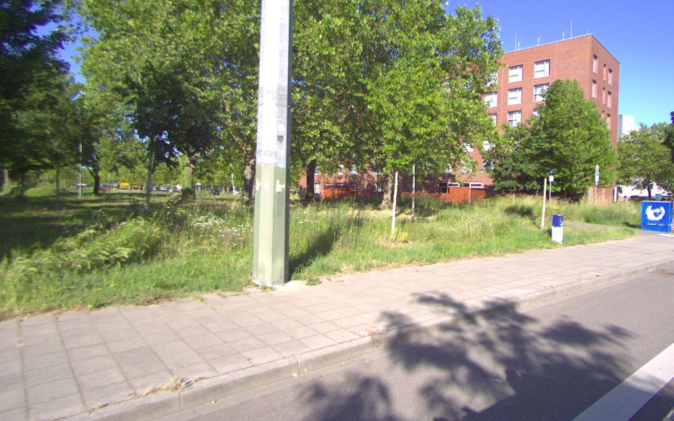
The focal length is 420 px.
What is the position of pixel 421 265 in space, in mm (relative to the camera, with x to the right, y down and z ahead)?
(1659, 1034, 8119)

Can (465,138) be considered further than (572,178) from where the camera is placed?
No

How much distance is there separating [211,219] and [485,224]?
32.6 ft

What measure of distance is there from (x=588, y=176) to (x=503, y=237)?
35.8 metres

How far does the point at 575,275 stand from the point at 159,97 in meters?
12.1

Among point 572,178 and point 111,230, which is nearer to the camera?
point 111,230

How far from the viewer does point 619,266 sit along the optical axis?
8.88 m

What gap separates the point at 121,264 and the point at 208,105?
8424 mm

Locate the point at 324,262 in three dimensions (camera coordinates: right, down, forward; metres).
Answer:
(-0.21, 0.87, 7.29)

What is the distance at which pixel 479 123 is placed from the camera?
2180cm

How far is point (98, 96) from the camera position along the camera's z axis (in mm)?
24349

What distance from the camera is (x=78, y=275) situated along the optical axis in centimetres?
594

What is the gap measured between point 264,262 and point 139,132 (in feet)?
29.2

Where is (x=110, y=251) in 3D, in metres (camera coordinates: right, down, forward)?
(-3.39, 0.59, 6.41)

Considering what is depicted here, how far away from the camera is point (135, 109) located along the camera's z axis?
13.4 m

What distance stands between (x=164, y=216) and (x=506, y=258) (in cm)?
740

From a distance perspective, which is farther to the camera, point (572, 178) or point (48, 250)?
point (572, 178)

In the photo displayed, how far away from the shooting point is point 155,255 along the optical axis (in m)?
7.47

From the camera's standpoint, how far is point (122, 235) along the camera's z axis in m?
6.79

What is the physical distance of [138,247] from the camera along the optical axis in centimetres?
721

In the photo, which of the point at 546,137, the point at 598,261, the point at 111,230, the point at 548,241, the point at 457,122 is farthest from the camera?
the point at 457,122

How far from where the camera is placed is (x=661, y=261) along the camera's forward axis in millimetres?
9808

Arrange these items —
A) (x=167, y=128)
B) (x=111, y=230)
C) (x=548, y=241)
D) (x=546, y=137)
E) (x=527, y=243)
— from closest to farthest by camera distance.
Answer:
1. (x=111, y=230)
2. (x=527, y=243)
3. (x=548, y=241)
4. (x=167, y=128)
5. (x=546, y=137)
